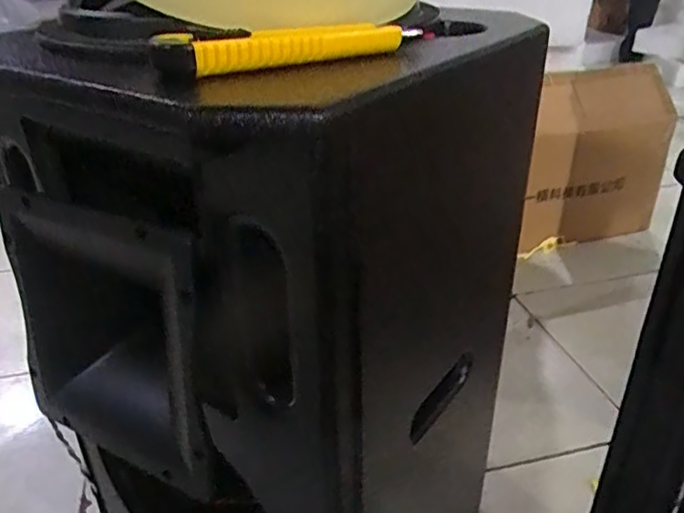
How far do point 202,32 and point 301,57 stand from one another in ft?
0.177

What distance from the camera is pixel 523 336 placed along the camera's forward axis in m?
1.045

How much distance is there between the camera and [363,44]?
1.064ft

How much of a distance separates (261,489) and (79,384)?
15.7 cm

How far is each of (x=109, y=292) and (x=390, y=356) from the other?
0.200m

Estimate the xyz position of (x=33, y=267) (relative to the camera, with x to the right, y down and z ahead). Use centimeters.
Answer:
(-22.4, 0.8, 42.1)

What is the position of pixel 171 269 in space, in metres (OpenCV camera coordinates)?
(-0.109, 0.008, 0.368)

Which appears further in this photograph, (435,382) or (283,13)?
(435,382)

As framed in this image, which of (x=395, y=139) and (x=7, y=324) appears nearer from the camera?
(x=395, y=139)

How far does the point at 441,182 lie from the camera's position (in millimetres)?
361

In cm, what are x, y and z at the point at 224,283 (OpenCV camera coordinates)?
(-7.3, 1.7, 36.1)

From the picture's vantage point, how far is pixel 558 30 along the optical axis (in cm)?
131.1

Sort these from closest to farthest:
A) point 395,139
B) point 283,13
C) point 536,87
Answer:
point 395,139
point 283,13
point 536,87

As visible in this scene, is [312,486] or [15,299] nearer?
[312,486]

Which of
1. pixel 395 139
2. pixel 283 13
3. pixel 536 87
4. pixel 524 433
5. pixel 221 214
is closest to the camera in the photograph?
pixel 395 139

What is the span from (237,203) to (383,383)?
0.158 m

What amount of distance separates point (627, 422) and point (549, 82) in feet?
3.451

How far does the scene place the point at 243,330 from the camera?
370 mm

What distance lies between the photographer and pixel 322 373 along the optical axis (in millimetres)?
333

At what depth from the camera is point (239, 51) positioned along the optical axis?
0.291 m

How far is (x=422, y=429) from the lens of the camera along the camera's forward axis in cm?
45.0

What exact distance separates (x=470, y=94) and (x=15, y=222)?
12.38 inches

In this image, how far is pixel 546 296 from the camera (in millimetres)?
1187
